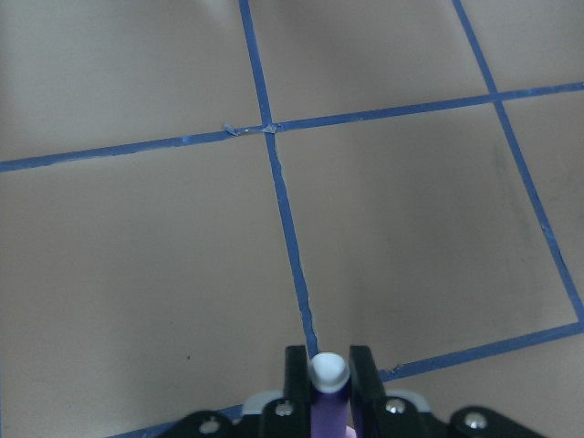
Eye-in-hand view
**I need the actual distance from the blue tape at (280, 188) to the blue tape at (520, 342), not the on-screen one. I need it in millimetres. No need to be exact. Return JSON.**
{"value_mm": 249}

